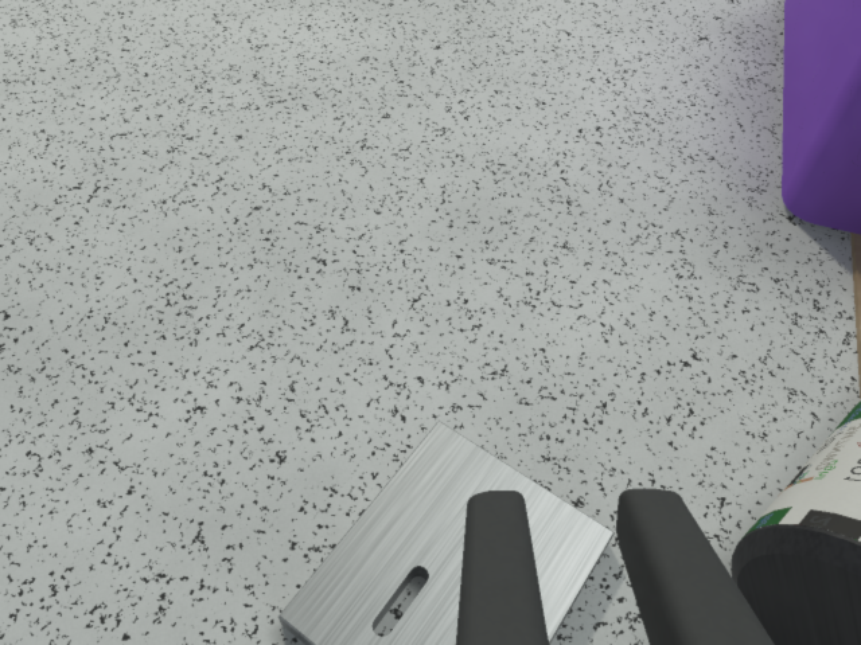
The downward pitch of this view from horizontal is 52 degrees.
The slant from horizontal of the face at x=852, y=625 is 90 degrees.
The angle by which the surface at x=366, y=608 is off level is 0 degrees.
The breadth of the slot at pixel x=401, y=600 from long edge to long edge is 0.5 cm.
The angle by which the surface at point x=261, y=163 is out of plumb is 90 degrees.
